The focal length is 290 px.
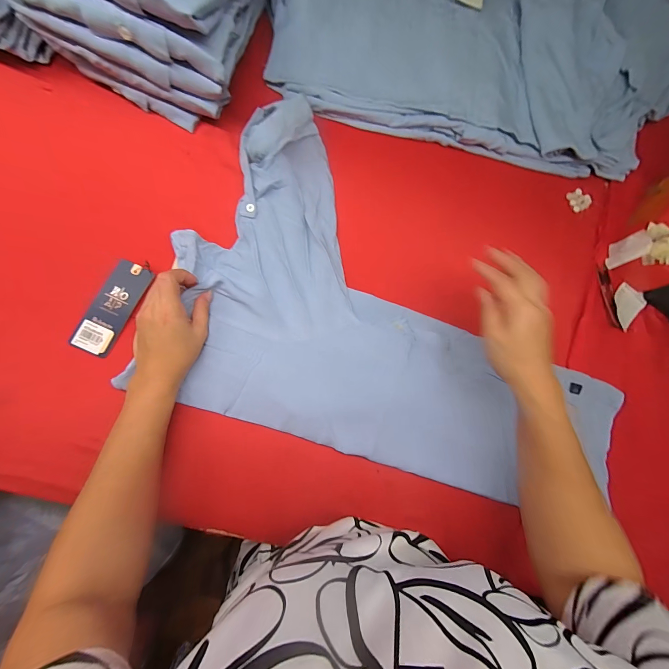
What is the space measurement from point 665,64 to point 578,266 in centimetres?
39.3

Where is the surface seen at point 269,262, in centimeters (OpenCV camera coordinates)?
(-8.6, -9.4, 38.8)

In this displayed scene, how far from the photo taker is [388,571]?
0.241m

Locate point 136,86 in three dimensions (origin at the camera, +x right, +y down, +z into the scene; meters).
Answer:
(-0.247, -0.309, 0.367)

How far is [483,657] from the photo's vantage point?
175 millimetres

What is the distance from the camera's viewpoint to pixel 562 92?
0.479 m

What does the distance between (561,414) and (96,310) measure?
0.528 metres

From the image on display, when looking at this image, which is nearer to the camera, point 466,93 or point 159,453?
point 159,453

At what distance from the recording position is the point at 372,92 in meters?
0.430

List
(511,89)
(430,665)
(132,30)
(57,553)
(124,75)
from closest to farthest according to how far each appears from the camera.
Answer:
(430,665) → (57,553) → (132,30) → (124,75) → (511,89)

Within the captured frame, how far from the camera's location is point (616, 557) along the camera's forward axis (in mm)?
261

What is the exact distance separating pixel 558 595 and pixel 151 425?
44.1 cm

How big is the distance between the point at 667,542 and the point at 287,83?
2.870 ft

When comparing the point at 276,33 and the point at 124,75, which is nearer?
the point at 124,75

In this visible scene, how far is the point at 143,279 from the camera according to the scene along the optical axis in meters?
0.372

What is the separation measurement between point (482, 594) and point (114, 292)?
471mm

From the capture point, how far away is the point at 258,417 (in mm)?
364

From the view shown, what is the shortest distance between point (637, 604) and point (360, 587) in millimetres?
225

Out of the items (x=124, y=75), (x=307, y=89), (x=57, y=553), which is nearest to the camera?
(x=57, y=553)

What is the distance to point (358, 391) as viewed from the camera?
380 millimetres

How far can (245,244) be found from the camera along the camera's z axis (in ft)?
1.288

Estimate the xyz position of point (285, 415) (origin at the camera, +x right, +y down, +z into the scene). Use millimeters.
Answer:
(-61, 101, 367)

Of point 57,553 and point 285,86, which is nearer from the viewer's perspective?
point 57,553
